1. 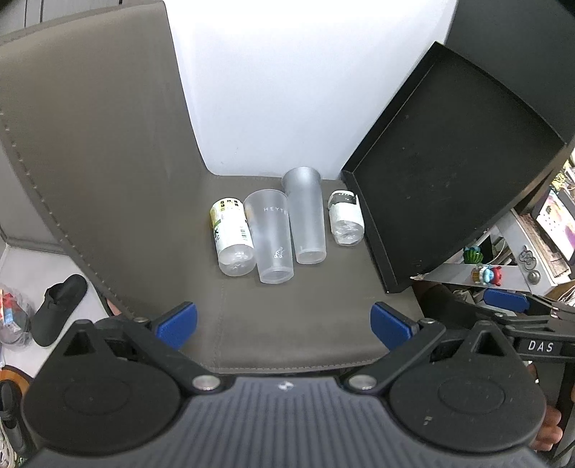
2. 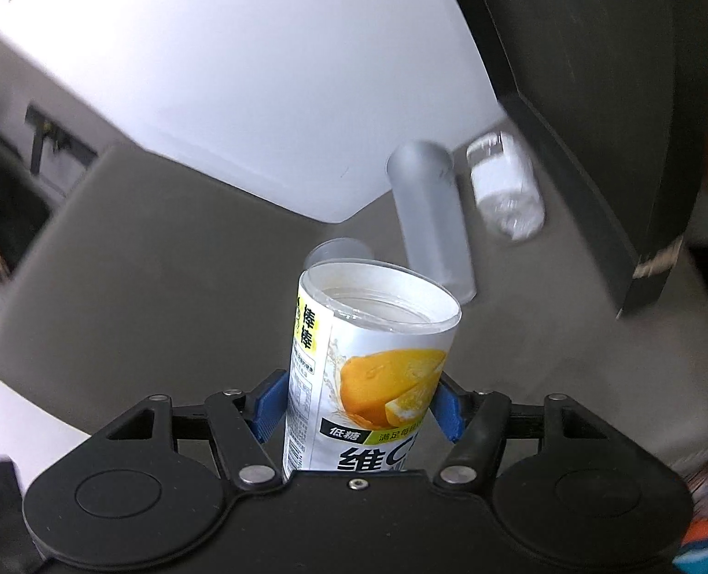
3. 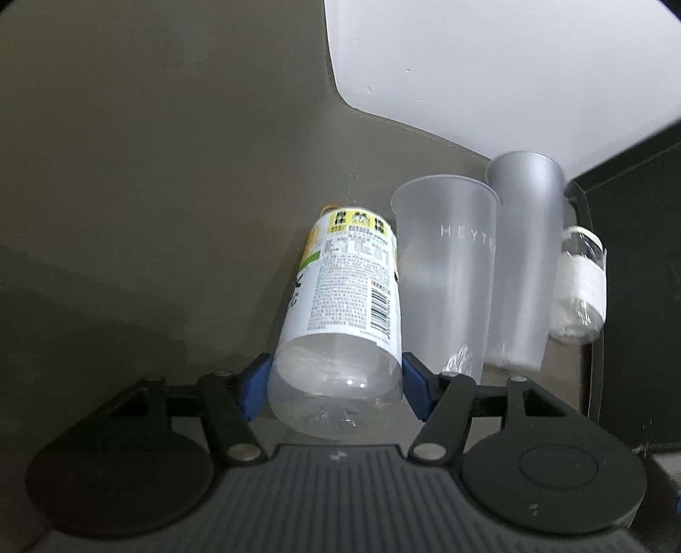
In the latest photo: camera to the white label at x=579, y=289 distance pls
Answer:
Roughly 9.2 in from the viewpoint.
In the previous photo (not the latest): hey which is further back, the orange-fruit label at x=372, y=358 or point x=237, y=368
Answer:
Point x=237, y=368 lies farther out.
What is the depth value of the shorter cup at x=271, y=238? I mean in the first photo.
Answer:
I'd say 17.8 in.
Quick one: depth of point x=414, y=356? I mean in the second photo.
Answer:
About 3.7 in.
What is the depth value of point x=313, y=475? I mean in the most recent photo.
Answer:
2.1 in, roughly.
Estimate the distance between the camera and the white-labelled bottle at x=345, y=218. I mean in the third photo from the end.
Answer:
Close to 20.5 in.
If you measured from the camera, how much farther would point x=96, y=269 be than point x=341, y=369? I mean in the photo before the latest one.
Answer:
Approximately 8.7 in.
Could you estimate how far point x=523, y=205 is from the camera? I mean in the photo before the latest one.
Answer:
Approximately 11.8 in.
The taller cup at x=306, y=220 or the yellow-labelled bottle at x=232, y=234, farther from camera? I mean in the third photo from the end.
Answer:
Looks like the taller cup.
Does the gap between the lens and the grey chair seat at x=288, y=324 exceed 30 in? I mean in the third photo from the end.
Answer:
no
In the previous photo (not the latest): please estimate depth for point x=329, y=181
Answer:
It's roughly 22.0 in from the lens.
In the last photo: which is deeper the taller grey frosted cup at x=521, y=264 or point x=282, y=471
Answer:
I think the taller grey frosted cup at x=521, y=264.
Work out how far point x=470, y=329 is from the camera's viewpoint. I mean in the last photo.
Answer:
Estimated at 7.7 in.
